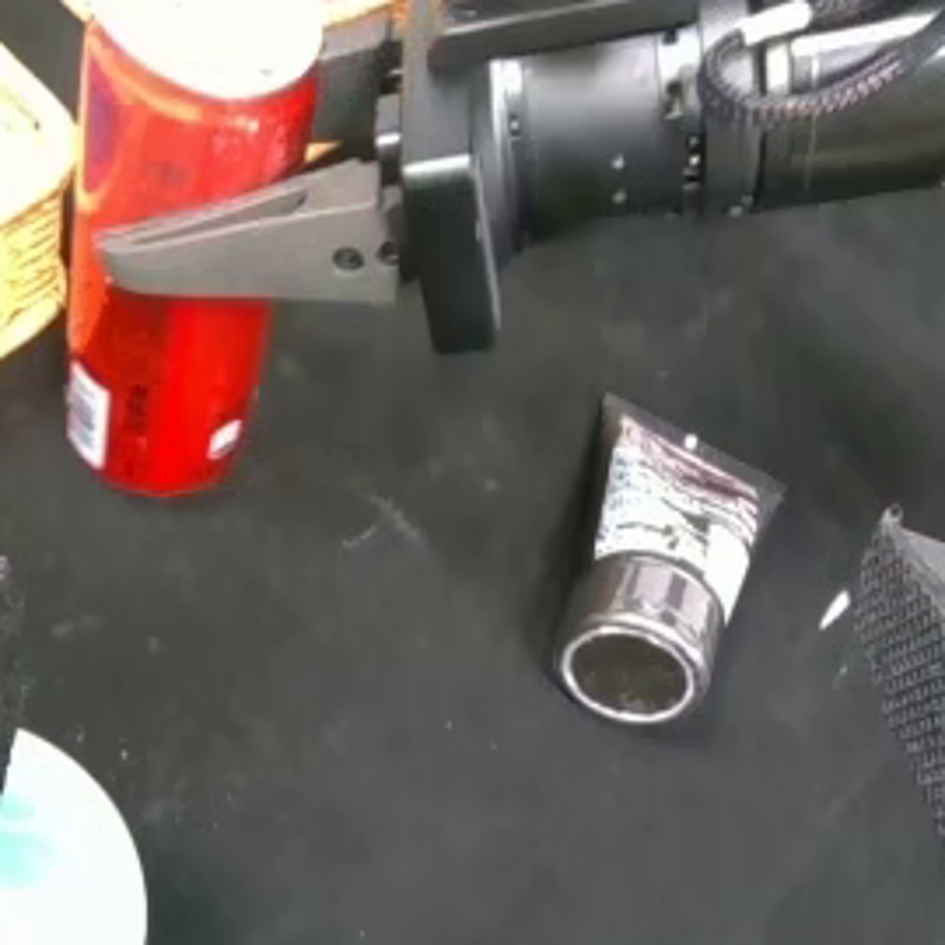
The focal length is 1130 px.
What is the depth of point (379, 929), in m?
0.32
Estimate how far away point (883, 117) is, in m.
0.24
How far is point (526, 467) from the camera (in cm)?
40.9
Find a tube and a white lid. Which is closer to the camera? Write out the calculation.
Tube: pixel (687, 502), depth ~ 38.6 cm
White lid: pixel (225, 43), depth ~ 25.4 cm
Comparison: 25.4 < 38.6
Answer: white lid
